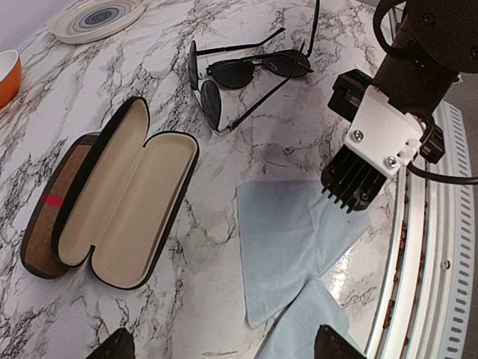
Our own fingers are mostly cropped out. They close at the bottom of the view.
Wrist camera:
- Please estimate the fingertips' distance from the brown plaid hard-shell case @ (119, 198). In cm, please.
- 19.0 cm, roughly.
